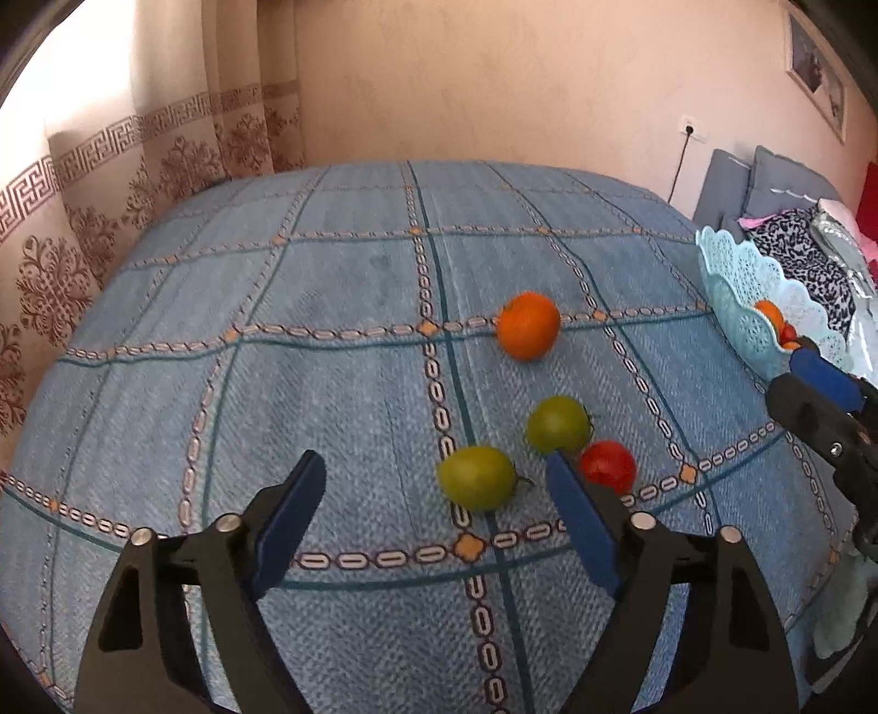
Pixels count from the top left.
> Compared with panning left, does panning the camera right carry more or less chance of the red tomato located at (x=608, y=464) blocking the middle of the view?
more
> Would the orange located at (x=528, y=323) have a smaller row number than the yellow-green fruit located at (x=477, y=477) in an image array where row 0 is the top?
yes
